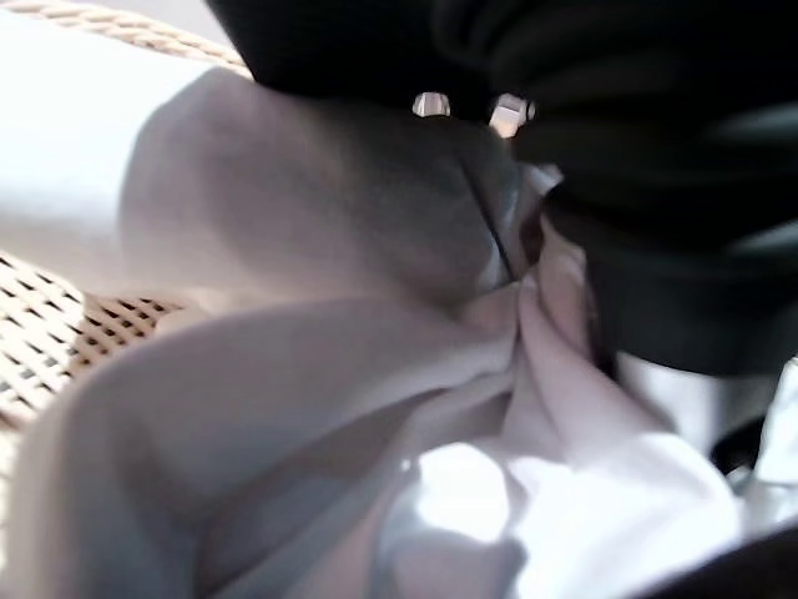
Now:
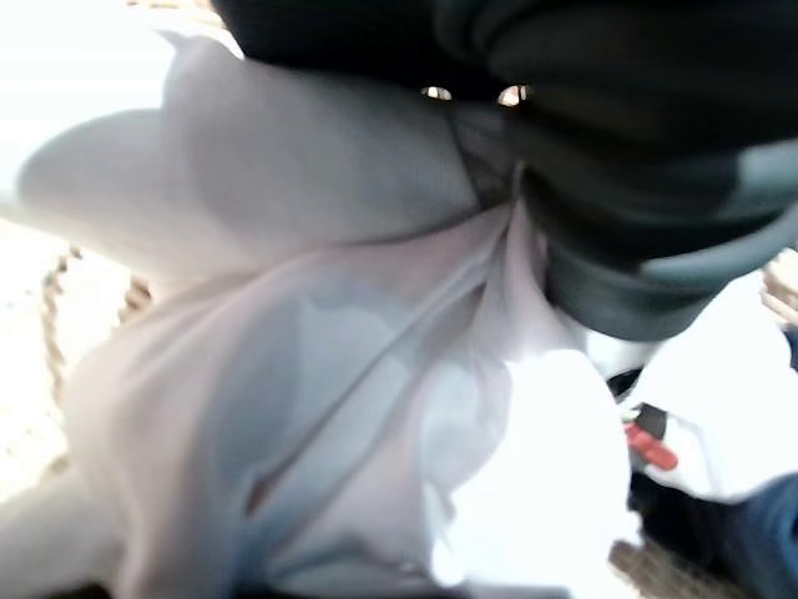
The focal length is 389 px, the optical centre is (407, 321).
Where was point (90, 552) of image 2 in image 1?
out of view
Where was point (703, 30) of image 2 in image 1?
on the gripper
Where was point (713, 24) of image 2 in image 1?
on the gripper
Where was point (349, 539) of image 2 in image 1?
out of view
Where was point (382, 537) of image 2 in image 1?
out of view
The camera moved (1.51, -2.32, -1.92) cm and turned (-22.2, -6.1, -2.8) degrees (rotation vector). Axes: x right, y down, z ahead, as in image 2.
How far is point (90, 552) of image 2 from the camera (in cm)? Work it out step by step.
Match in image 1: out of view, so can't triangulate
Depth by eye ≈ 9.4 cm
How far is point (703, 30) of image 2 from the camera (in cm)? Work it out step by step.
Match in image 1: it moves with the camera, so can't triangulate
Depth by eye ≈ 4.3 cm
